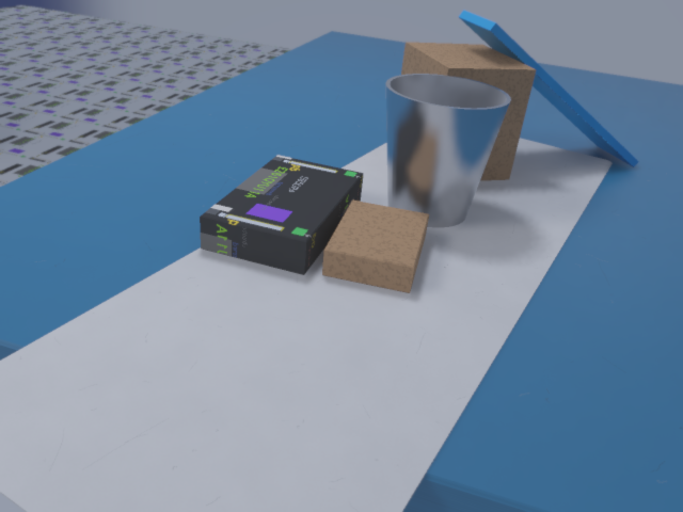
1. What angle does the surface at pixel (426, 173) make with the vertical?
8°.
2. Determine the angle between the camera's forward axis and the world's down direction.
60°.
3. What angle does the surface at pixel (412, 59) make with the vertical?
0°.
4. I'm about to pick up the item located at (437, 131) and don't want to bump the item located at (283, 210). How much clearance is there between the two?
0.02 m.
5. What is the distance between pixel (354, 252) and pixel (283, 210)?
0.06 m.
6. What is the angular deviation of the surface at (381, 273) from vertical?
0°.
